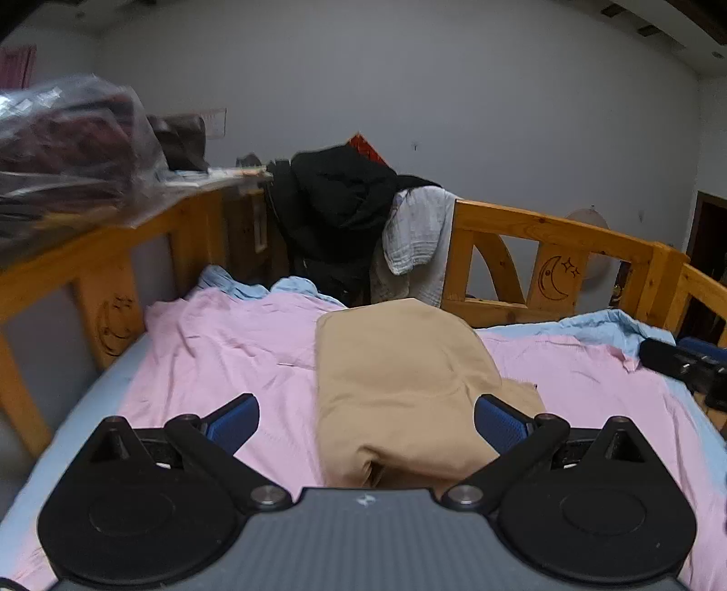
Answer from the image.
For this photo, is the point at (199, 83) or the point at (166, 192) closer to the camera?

The point at (166, 192).

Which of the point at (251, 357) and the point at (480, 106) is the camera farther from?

The point at (480, 106).

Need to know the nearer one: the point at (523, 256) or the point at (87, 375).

The point at (87, 375).

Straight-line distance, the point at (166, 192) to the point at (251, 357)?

0.305 m.

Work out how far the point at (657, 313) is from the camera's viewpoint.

0.589 m.

